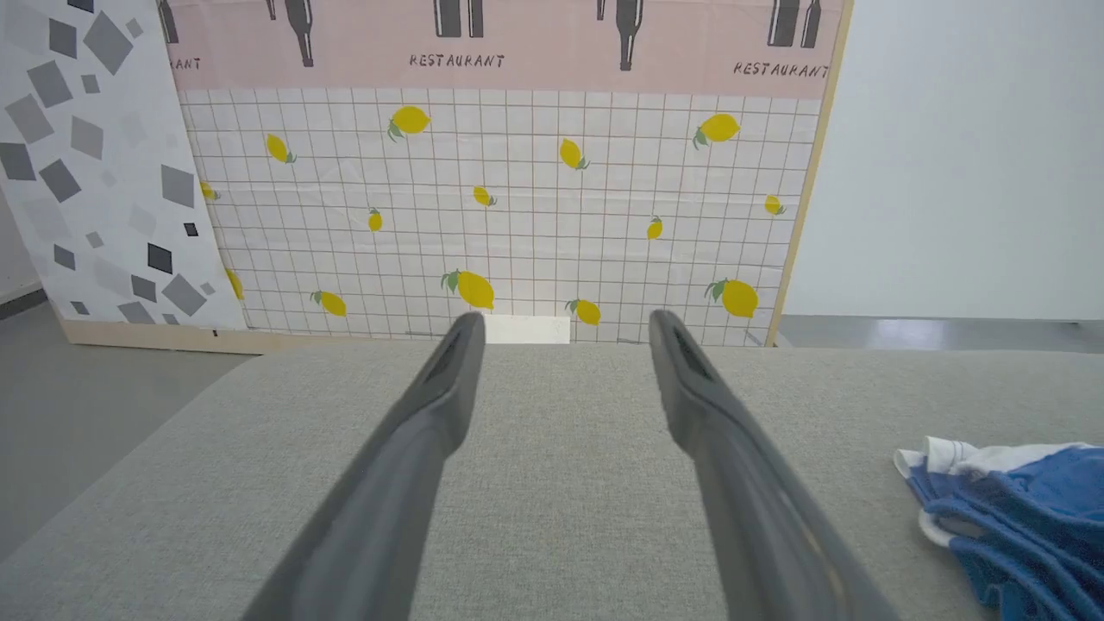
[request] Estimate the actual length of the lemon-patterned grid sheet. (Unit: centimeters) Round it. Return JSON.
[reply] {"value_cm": 122}
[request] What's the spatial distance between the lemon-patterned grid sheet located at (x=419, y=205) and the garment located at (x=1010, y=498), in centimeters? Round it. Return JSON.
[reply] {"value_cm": 88}
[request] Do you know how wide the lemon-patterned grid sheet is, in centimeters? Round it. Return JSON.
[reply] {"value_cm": 45}
